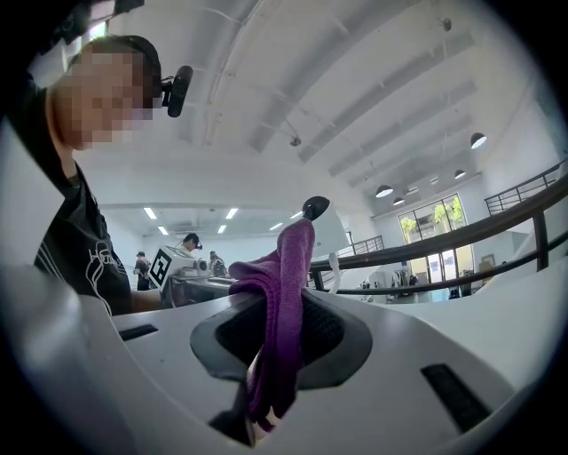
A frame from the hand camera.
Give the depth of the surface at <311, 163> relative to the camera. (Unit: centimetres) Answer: 438.6 centimetres, roughly.
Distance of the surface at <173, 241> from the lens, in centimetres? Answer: Its depth is about 592.8 centimetres.
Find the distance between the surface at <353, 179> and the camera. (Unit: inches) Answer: It's roughly 218.9 inches from the lens.
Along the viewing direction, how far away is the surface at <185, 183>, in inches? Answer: It's 87.0 inches away.
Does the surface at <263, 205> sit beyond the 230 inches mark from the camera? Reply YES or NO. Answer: NO
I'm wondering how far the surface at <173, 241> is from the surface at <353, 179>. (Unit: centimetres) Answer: It's about 956.0 centimetres.
